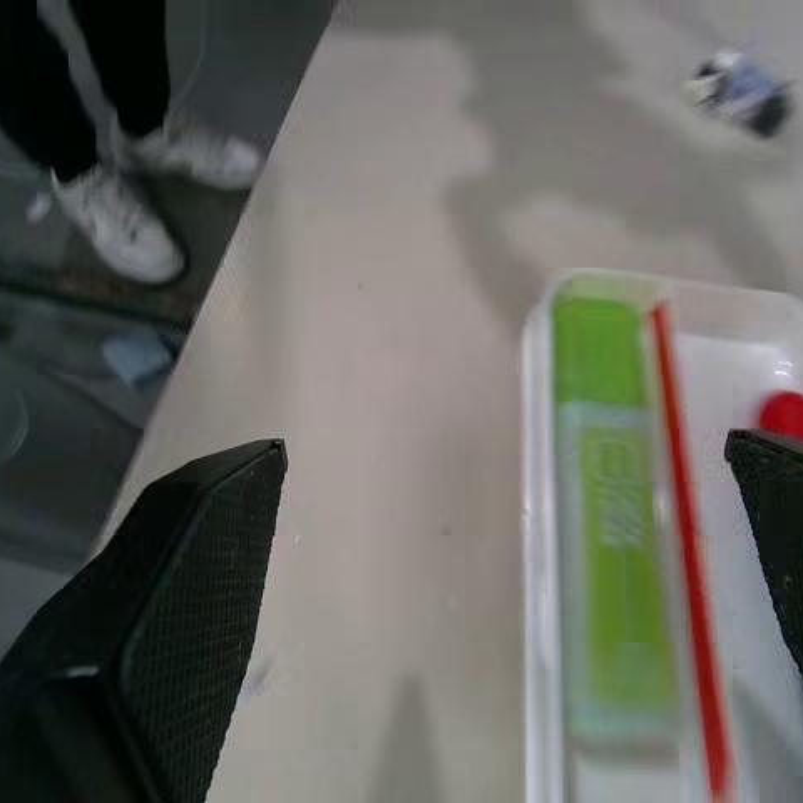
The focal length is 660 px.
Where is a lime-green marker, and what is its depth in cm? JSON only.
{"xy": [619, 668], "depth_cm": 15.5}
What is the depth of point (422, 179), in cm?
24.2
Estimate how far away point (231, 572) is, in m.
0.078
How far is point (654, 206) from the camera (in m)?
0.247
